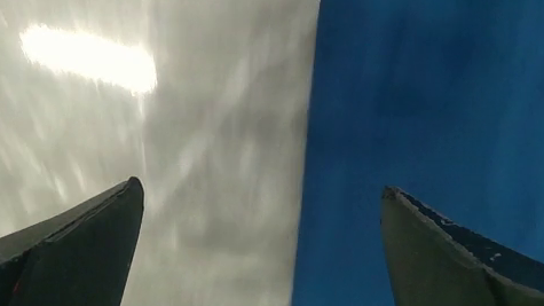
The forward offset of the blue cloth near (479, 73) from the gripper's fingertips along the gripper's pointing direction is 9 cm.
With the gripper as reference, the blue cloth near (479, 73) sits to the right.
